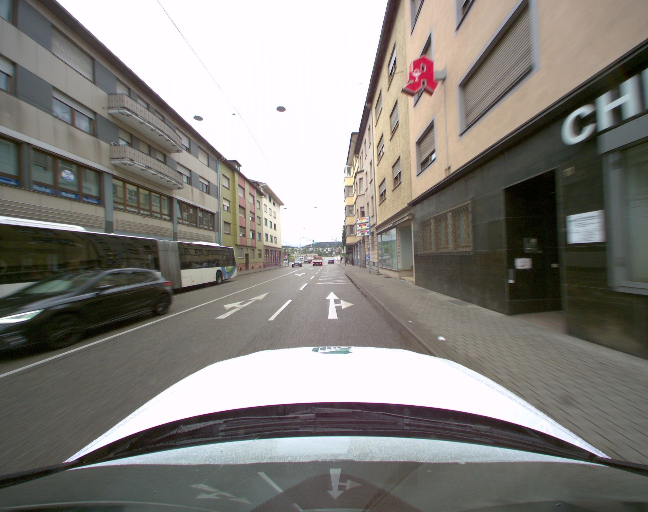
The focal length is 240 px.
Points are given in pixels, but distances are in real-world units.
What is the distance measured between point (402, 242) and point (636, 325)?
1151 centimetres

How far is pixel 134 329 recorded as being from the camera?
5.93m

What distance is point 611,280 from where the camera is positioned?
333 cm

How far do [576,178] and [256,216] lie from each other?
4171 cm

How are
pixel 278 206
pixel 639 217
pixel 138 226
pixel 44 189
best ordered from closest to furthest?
pixel 639 217
pixel 44 189
pixel 138 226
pixel 278 206

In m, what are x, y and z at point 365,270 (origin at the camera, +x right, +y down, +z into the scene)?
(3.99, 1.66, 26.02)

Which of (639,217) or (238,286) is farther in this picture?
(238,286)

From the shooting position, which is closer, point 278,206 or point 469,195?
point 469,195

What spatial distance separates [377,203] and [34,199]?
63.7 ft

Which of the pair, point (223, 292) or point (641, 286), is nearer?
point (641, 286)

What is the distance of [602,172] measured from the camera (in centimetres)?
327

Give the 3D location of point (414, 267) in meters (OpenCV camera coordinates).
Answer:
(4.13, 0.64, 11.68)

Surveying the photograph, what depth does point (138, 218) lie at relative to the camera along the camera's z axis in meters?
16.4

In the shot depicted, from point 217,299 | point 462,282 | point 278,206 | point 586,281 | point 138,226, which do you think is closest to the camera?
point 586,281

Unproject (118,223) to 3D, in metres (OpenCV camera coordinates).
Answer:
(-12.84, -1.90, 14.83)

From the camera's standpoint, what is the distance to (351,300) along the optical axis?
29.9ft

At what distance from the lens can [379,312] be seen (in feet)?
23.4

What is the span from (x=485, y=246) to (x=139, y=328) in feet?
28.9

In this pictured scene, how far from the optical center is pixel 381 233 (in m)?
18.1

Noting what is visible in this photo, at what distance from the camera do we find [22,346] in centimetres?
426

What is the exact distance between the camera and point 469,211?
6.86m

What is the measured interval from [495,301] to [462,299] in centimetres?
149

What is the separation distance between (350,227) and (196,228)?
2300cm
